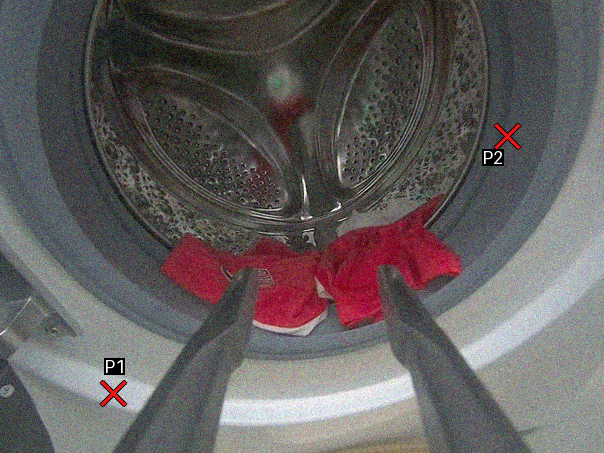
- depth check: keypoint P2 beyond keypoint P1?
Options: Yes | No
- No
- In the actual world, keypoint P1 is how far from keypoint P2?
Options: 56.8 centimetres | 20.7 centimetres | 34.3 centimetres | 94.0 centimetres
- 34.3 centimetres
